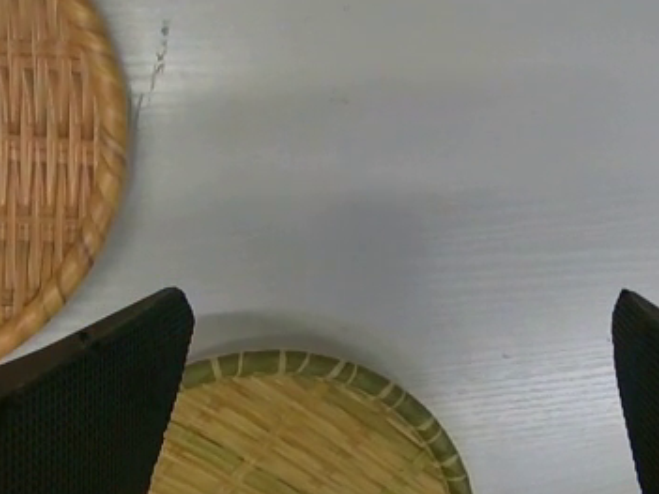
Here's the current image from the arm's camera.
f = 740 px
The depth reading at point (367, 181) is 0.294 m.
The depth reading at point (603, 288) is 0.321 m.
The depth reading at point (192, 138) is 0.279 m.
